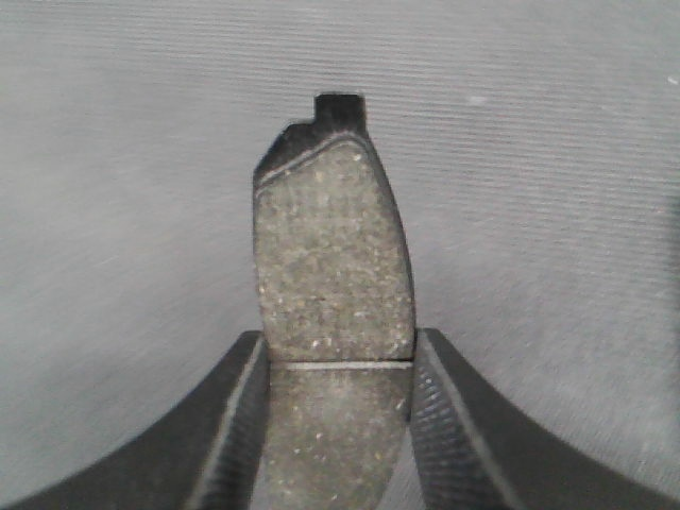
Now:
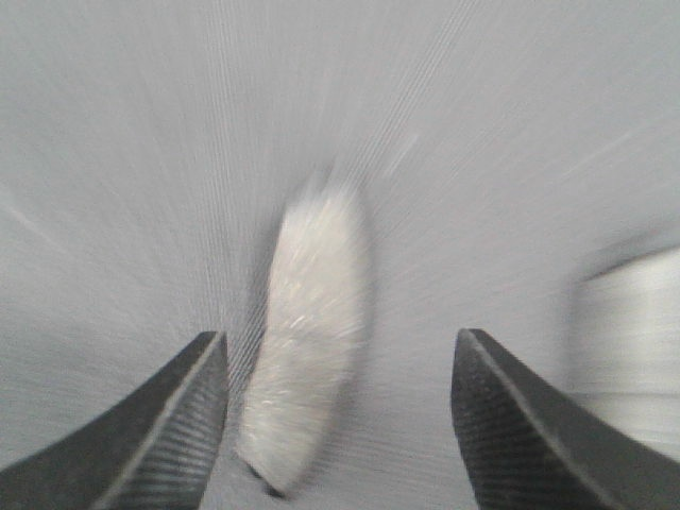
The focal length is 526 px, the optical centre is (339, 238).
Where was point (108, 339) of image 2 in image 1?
[209, 292]
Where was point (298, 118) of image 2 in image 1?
[376, 65]
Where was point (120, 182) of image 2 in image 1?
[214, 144]
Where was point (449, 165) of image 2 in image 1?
[537, 92]
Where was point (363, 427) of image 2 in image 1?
hidden
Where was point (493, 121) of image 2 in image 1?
[581, 42]
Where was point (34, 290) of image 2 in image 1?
[142, 251]
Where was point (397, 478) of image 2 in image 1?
hidden
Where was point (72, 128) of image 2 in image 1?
[170, 100]
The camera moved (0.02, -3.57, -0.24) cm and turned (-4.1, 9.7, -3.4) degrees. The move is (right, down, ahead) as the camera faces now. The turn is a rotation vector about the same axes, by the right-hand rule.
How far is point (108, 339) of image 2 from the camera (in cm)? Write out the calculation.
In image 1: (209, 292)
Lens distortion: small
Corrected for the turn = (209, 292) rotated by (4.1, -9.7, 3.4) degrees = (108, 245)
Parallax in y = 245 - 339 = -94 px
Pixels from centre = 245 - 238 = 7 px
Depth = (focal length · move down - pixels from centre · move ahead) / parallax = (526 · (-3.57) - 7 · (-0.24)) / (-94) = (-1877.82 - (-1.68)) / (-94) = -1876.14 / (-94) = 20.0 cm
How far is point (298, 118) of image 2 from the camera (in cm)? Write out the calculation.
In image 1: (376, 65)
Lens distortion: small
Corrected for the turn = (376, 65) rotated by (4.1, -9.7, 3.4) degrees = (298, 22)
Parallax in y = 22 - 118 = -96 px
Pixels from centre = 22 - 238 = -216 px
Depth = (focal length · move down - pixels from centre · move ahead) / parallax = (526 · (-3.57) - (-216) · (-0.24)) / (-96) = (-1877.82 - 51.84) / (-96) = -1929.66 / (-96) = 20.1 cm
